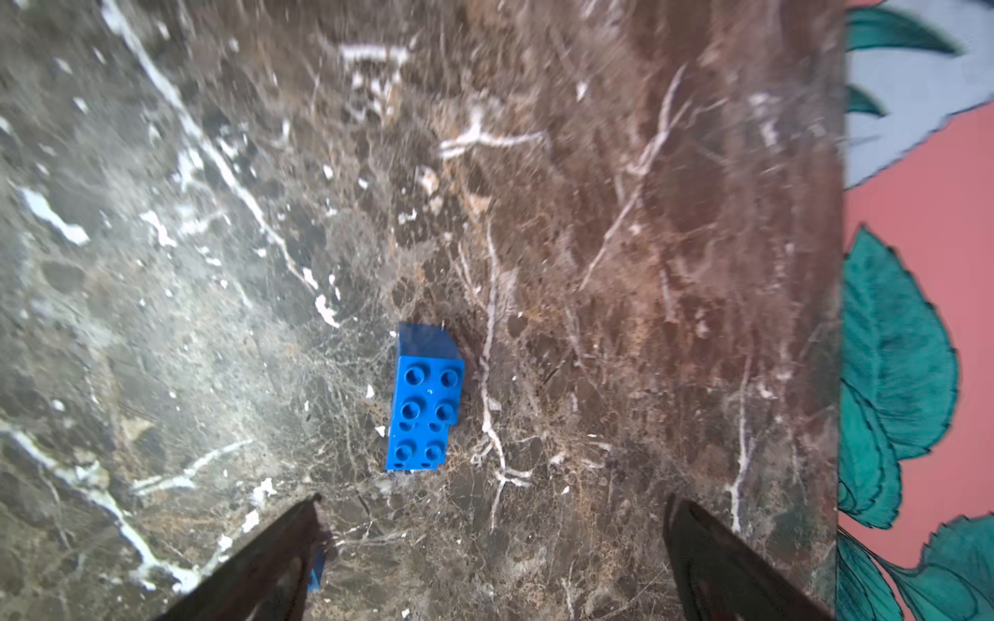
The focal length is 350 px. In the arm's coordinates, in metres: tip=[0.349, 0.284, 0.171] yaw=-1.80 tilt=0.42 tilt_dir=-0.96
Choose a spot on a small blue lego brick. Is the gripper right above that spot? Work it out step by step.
Small blue lego brick: pixel (429, 360)
Going straight down, the gripper lands at: (447, 400)
Offset right in the image ≈ -0.008 m
Offset up in the image ≈ 0.020 m
Image right, in the arm's axes = (cos(yaw), sin(yaw)) = (cos(-1.80), sin(-1.80)) = (-0.227, -0.974)
Image up, in the arm's axes = (-sin(yaw), cos(yaw)) = (0.974, -0.227)
Move = offset right × image right + offset up × image up = -0.008 × (-0.227, -0.974) + 0.020 × (0.974, -0.227) = (0.021, 0.003) m
Goal = tip + move = (0.349, 0.284) + (0.021, 0.003) = (0.370, 0.287) m
Distance to move = √(0.021² + 0.003²) = 0.021 m
Lined up (within 0.02 m)? 0.021 ≥ 0.02, so no
